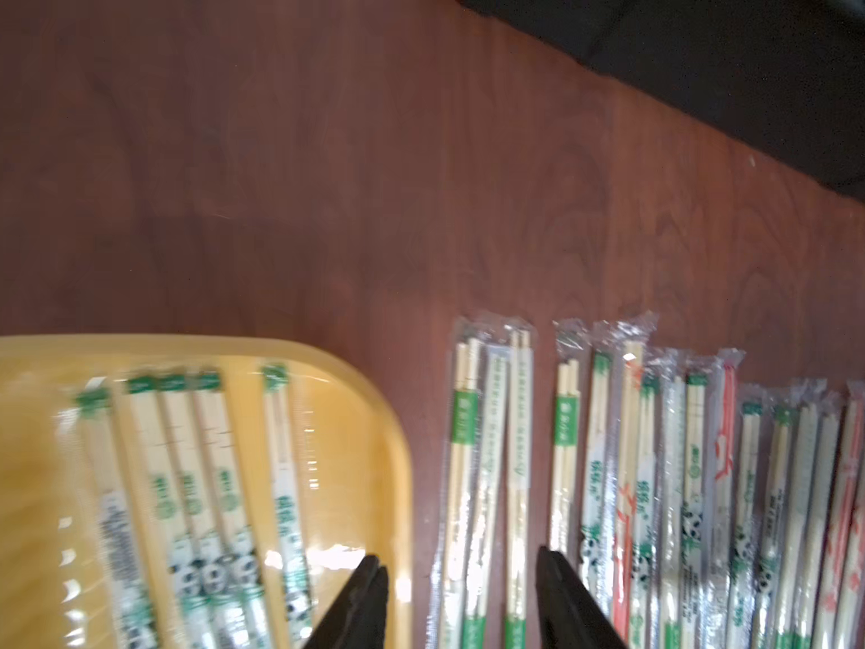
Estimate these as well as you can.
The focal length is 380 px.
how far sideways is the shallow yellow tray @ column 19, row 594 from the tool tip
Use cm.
18.5 centimetres left
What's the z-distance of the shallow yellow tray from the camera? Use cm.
15.5 centimetres
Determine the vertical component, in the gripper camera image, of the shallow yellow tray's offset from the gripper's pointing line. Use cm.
6.9 centimetres down
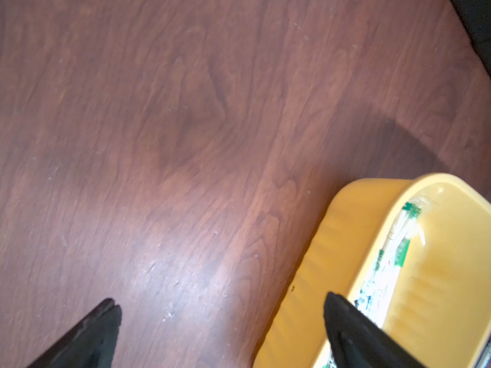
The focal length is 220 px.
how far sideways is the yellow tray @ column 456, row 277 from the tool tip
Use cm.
21.9 centimetres right
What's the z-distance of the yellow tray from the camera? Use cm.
20.5 centimetres
